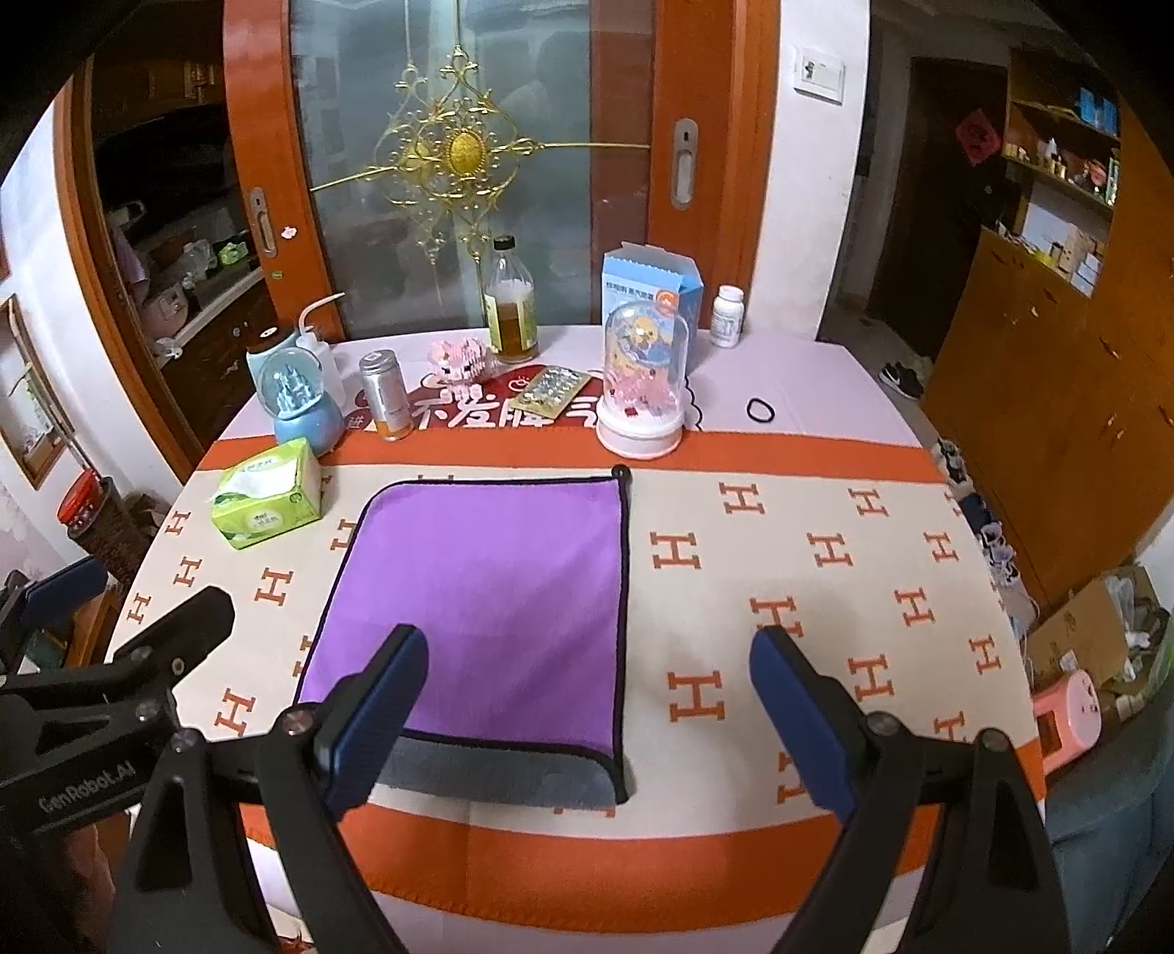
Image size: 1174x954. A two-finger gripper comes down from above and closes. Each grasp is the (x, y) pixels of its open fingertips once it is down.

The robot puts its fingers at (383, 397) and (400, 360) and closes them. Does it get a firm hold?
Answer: Yes

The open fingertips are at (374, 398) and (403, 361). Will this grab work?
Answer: Yes

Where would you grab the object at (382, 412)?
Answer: [[356, 390], [408, 371]]

